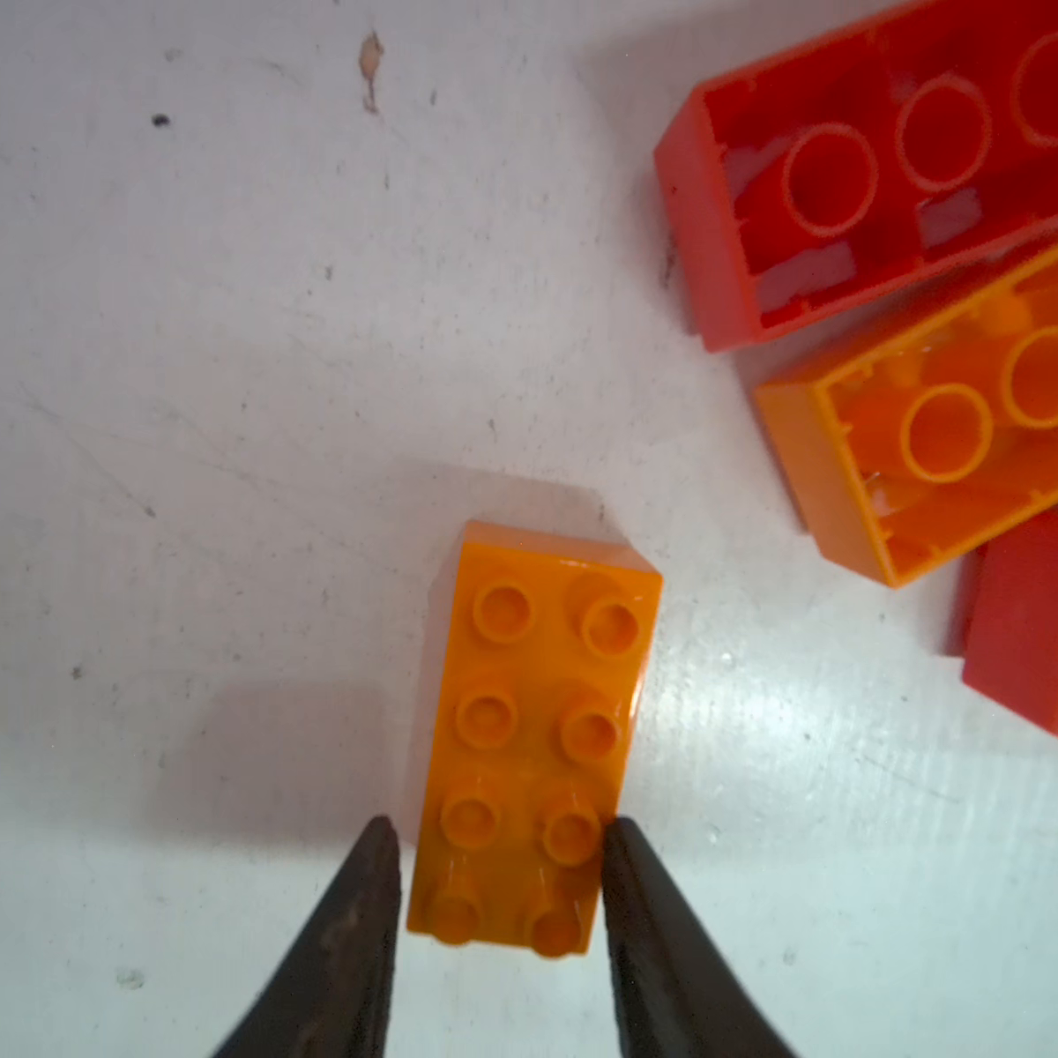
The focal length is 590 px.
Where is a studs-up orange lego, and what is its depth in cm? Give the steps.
Pixel: (556, 600)
Edge pixels: (434, 728), (626, 759)
Apparent size = √((626 − 434)² + (759 − 728)²) = 194 px
Physical size ≈ 3.0 cm
Distance from the camera = focal length × physical size ÷ apparent size = 590 × 3.0 ÷ 194 = 9.1 cm
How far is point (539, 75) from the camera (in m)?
0.096
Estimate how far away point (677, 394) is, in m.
0.105
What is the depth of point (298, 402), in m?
0.103
